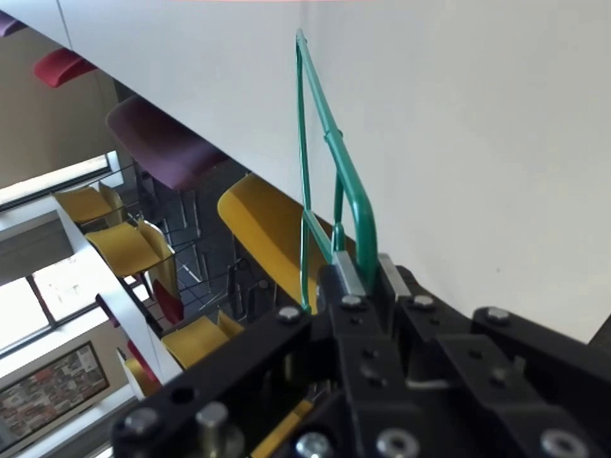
For the dark purple chair at x=158, y=136 versus the yellow curved-back chair at x=266, y=232, closer to the camera is the yellow curved-back chair.
The surface at x=97, y=289 lies at roughly three hundred twenty-nine centimetres from the camera.
The surface at x=247, y=277 appears at a camera distance of two hundred eighty-three centimetres.
Comparing how far the surface at x=33, y=48 and the surface at x=123, y=404 are from the camera, the farther is the surface at x=123, y=404.
